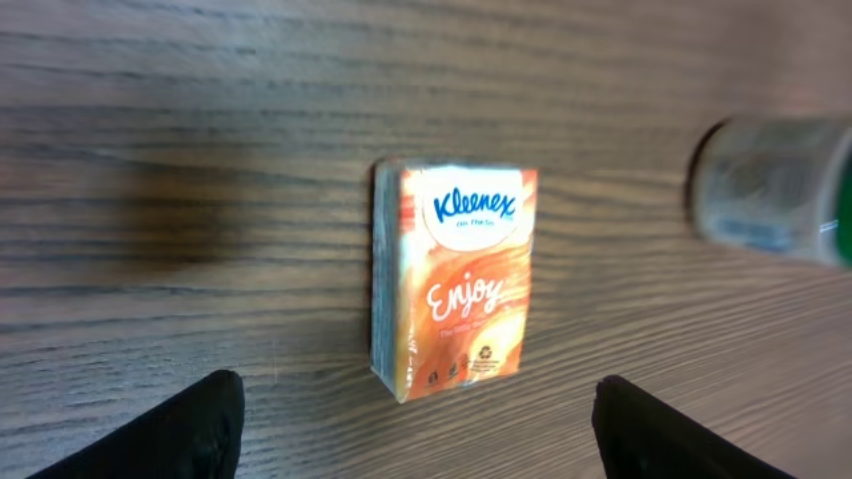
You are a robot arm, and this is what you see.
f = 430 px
Input: Dragging the green-lidded jar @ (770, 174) to the right in the image: toward the centre or away from the centre?
A) toward the centre B) away from the centre
Output: B
Input: Would the horizontal pixel coordinate of the centre be larger than that of the green-lidded jar?
A) no B) yes
Output: A
Input: Would the green-lidded jar take up more of the picture if it were relocated to the orange Kleenex tissue pack's position?
A) yes B) no
Output: A
